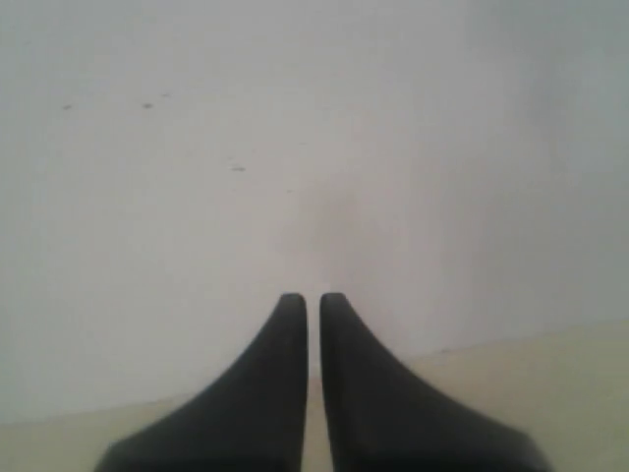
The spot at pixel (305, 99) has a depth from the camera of 20.9in.
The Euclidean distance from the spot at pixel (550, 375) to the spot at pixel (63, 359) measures 23.9in.
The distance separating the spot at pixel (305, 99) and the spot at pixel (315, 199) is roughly 4.4in.
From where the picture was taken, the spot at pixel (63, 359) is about 21.0in away.
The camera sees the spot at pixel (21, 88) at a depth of 18.5in.
